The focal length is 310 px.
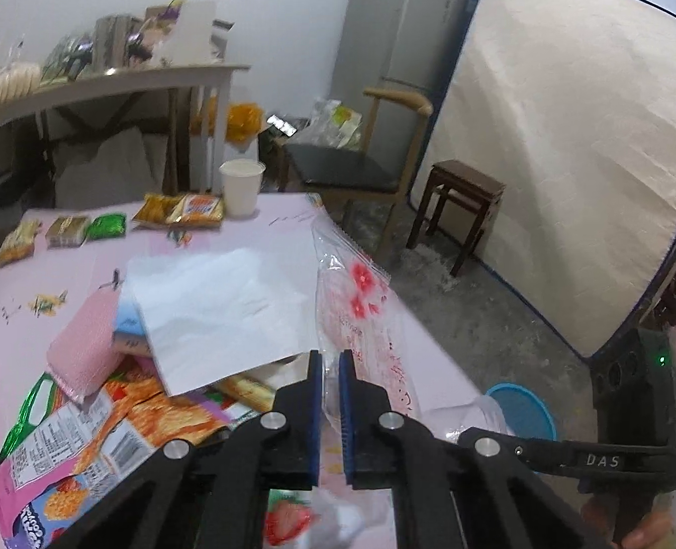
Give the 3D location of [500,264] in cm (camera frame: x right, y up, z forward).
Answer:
(84.4, 5.7, 145.1)

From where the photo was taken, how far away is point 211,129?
1.39 metres

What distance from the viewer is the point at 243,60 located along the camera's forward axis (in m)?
1.55

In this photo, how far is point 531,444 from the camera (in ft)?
0.43

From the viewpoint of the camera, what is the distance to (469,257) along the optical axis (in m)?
1.57

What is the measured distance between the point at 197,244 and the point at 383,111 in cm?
152.4

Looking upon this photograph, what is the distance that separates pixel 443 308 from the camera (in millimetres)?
1187

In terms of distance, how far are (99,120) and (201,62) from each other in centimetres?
108.8

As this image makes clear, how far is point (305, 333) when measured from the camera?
23.3 cm

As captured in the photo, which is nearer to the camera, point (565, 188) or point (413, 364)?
point (413, 364)

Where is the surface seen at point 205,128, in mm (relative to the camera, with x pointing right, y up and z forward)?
(-539, 612, 1096)

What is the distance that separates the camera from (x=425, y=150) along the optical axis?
5.676 feet

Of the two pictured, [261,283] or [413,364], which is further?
[413,364]

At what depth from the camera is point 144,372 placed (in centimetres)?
20.7

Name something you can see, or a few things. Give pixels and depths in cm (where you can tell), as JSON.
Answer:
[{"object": "paper cup", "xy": [240, 187], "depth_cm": 46.9}, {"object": "pink table", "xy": [275, 231], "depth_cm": 49.1}, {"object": "clear flowered wrapper", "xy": [361, 301]}]

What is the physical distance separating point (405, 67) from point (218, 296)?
5.730ft

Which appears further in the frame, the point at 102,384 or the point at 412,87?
the point at 412,87

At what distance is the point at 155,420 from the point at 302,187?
2.568 ft
